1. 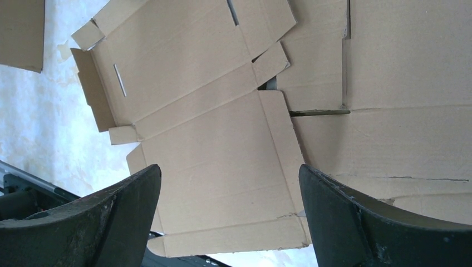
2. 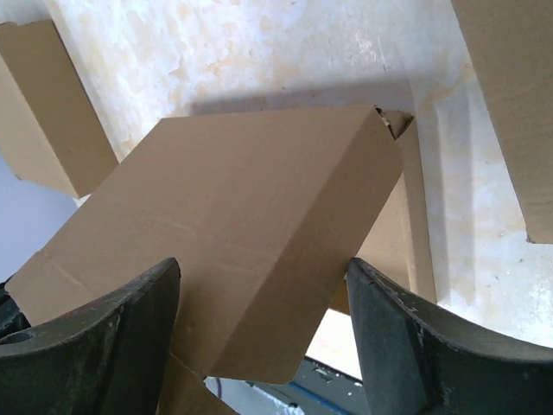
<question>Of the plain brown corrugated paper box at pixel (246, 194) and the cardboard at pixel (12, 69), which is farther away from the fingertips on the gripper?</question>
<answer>the cardboard</answer>
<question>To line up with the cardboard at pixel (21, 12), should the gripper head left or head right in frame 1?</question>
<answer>left</answer>
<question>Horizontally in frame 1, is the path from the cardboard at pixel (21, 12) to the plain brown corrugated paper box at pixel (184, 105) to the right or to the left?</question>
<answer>right</answer>
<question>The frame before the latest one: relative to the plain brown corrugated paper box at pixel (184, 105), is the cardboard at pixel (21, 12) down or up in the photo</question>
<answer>up</answer>
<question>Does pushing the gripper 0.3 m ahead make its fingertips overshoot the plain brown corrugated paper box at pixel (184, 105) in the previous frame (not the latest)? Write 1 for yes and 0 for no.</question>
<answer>1</answer>
